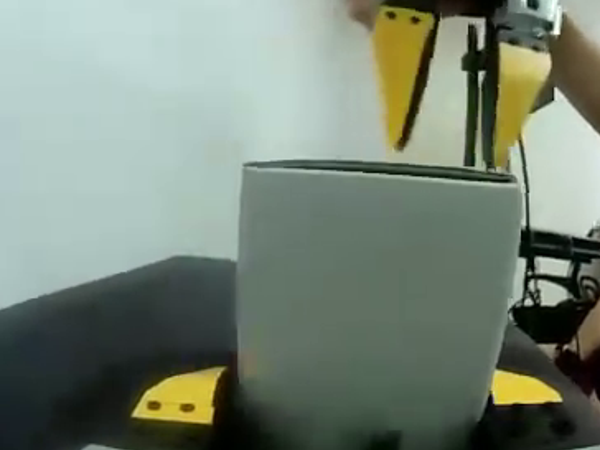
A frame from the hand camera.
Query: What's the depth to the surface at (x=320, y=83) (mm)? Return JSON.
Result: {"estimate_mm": 1980}
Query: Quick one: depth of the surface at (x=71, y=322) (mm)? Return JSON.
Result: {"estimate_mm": 348}
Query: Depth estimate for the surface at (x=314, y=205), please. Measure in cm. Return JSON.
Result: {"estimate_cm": 7.7}
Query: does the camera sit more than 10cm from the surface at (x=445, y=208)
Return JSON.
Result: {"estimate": false}
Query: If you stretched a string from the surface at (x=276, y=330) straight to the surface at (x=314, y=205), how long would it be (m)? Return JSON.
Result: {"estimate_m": 0.032}
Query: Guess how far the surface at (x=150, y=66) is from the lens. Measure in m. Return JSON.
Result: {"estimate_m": 0.616}
